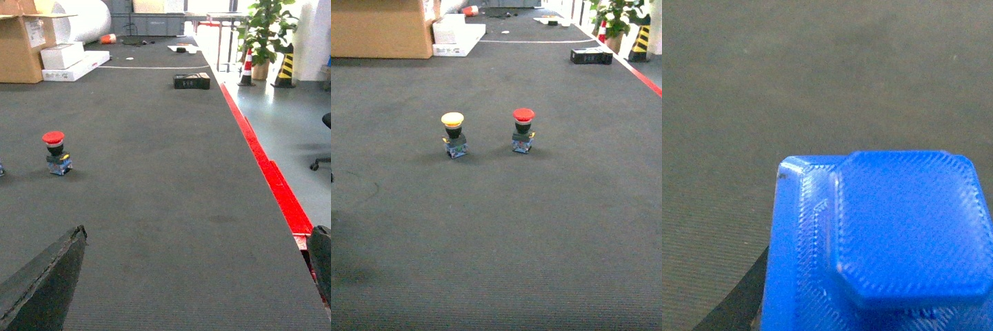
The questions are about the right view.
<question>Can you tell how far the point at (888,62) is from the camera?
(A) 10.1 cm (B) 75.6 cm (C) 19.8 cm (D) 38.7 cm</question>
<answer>D</answer>
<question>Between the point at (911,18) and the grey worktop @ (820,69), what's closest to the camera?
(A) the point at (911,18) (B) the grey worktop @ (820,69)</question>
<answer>B</answer>
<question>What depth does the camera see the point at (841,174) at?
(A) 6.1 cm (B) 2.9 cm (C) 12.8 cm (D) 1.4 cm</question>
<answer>A</answer>
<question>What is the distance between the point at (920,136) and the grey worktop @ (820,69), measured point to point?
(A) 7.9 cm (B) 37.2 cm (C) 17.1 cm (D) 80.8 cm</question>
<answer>C</answer>
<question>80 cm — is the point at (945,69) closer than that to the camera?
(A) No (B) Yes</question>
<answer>B</answer>
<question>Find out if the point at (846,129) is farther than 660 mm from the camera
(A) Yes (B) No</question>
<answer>B</answer>
